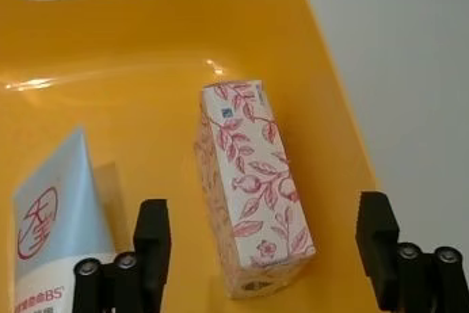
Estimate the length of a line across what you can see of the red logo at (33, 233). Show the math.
Actual size ≈ 3.6 cm
Opposite edges: (25, 259), (49, 188)
Size in pixels = √((49 - 25)² + (259 - 188)²) = 75 px
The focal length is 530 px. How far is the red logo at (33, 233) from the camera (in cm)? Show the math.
Depth = focal length × actual size / size in pixels = 530 × 3.6 / 75 = 25.4 cm
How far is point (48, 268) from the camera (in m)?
0.243
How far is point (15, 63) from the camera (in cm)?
34.1
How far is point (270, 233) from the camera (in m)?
0.256
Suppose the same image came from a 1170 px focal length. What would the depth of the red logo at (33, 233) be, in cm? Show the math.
Depth = focal length × actual size / size in pixels = 1170 × 3.6 / 75 = 56.2 cm
